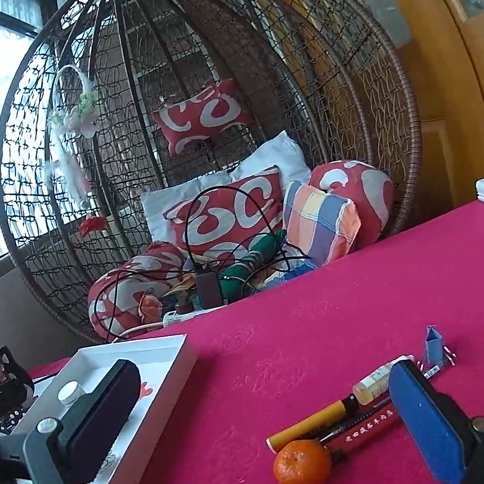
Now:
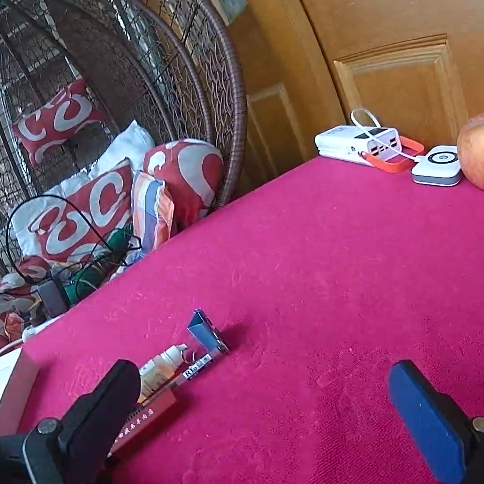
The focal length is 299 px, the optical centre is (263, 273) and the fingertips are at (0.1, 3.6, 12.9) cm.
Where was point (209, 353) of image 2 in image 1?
[437, 365]
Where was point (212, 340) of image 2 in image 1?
[439, 355]
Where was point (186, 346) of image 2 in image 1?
[416, 356]
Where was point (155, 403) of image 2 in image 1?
[393, 405]
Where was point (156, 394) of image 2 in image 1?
[386, 398]
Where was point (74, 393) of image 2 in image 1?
[262, 391]
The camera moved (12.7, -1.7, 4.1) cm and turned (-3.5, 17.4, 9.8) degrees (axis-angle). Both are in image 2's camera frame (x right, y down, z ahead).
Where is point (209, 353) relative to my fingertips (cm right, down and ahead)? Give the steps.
Match in image 1: (437, 365)
Lens distortion: too large to triangulate
Depth by eye ≈ 21.5 cm
Right of the camera ≈ -4.1 cm
Down from the camera ≈ 5.9 cm
Offset = (right, down, depth) - fingertips = (-4.1, 5.9, 21.5) - (0.1, 3.6, 12.9) = (-4.2, 2.3, 8.6) cm
Is that point where the fingertips would close? no
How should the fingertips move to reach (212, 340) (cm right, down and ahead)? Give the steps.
Match in image 1: (439, 355)
Lens distortion: too large to triangulate
Depth by eye ≈ 21.8 cm
Right of the camera ≈ -3.9 cm
Down from the camera ≈ 5.0 cm
Offset = (right, down, depth) - fingertips = (-3.9, 5.0, 21.8) - (0.1, 3.6, 12.9) = (-4.0, 1.4, 8.9) cm
Is that point where the fingertips would close? no
